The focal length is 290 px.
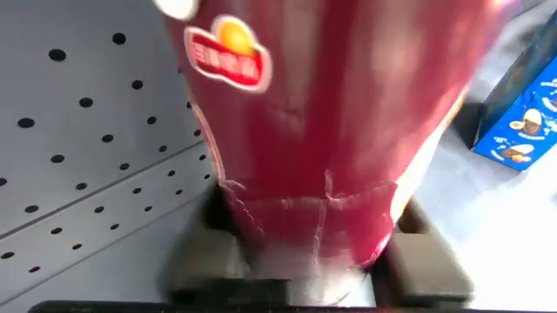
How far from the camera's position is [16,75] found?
0.103m

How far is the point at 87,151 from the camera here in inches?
5.47

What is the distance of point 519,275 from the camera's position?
184 mm

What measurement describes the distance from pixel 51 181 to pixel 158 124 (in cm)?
5.6

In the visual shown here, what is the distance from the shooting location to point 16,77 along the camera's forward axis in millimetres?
103

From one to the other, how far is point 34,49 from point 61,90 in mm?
17

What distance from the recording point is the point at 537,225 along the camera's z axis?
0.212m

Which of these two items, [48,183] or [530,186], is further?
[530,186]

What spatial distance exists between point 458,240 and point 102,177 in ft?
0.748

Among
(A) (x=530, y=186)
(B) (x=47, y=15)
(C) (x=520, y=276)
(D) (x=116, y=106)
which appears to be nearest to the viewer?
(B) (x=47, y=15)

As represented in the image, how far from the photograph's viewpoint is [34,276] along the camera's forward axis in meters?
0.163

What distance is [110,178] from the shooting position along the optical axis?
157mm

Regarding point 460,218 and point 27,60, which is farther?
point 460,218

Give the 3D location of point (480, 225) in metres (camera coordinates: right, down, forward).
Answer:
(0.149, 0.048, 0.206)

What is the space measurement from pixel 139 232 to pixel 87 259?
3.3 cm

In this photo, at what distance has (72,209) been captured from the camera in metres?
0.153

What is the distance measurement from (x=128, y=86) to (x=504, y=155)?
29.9 centimetres

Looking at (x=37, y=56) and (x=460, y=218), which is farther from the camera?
(x=460, y=218)

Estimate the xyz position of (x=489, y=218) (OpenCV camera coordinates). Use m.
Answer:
(0.159, 0.044, 0.211)

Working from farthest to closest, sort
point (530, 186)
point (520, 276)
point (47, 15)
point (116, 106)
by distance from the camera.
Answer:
point (530, 186) → point (520, 276) → point (116, 106) → point (47, 15)

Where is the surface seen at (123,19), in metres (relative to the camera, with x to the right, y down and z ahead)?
(-0.061, -0.056, 0.113)

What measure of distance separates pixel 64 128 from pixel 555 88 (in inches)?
12.38

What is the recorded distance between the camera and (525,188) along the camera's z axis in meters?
0.236
